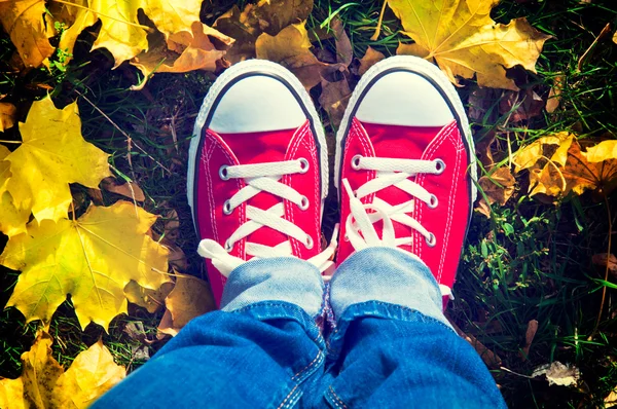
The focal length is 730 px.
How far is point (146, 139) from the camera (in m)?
0.571
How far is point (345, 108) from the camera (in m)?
0.576
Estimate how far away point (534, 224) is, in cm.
57.3
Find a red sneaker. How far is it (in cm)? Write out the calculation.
Pixel: (406, 165)
Edges: (396, 57), (445, 303)
Apparent size = √((445 − 396)² + (303 − 57)²) = 251 px
Physical size ≈ 19.2 cm
Depth = focal length × physical size / apparent size = 730 × 19.2 / 251 = 55.8 cm
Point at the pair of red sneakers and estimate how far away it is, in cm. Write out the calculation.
Pixel: (369, 170)
Edges: (188, 174), (472, 165)
Apparent size = √((472 − 188)² + (174 − 165)²) = 284 px
Physical size ≈ 21.7 cm
Depth = focal length × physical size / apparent size = 730 × 21.7 / 284 = 55.8 cm
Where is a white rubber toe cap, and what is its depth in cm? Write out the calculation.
Pixel: (257, 107)
Edges: (214, 111), (299, 104)
Apparent size = √((299 − 214)² + (111 − 104)²) = 85 px
Physical size ≈ 6.5 cm
Depth = focal length × physical size / apparent size = 730 × 6.5 / 85 = 55.8 cm
